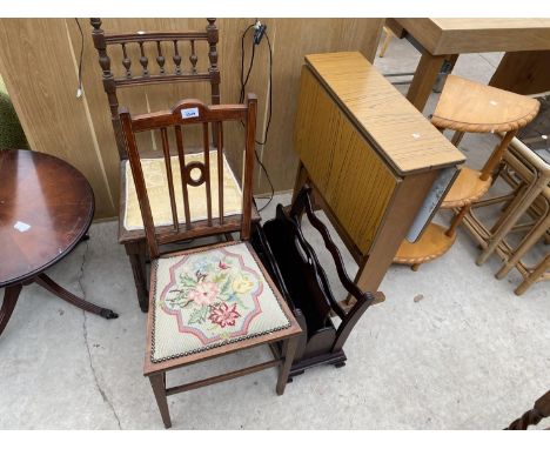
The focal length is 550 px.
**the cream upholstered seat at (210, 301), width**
0.34 meters

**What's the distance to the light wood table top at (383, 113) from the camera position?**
1.62 meters

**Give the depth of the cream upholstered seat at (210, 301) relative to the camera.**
1.52 meters

